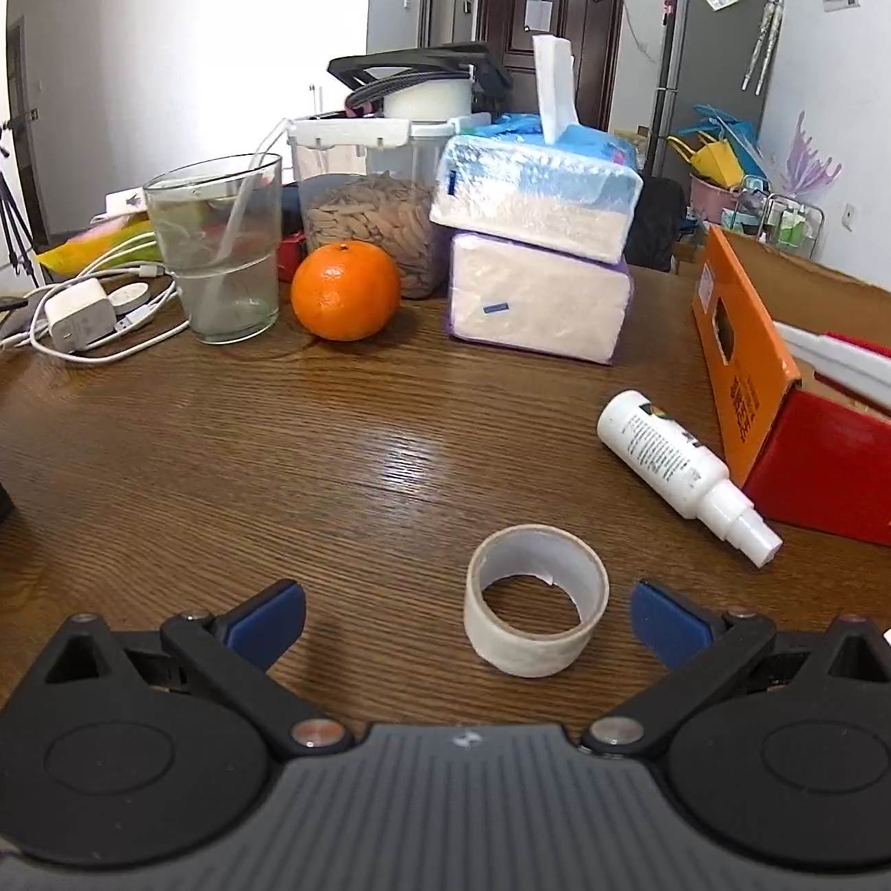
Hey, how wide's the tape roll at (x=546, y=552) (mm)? 43 millimeters
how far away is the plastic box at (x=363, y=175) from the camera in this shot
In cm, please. 28.3 centimeters
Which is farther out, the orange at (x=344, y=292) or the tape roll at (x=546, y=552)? the orange
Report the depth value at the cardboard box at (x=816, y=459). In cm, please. 18.0 centimeters
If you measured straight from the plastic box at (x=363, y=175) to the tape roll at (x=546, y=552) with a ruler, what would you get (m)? 0.254 meters
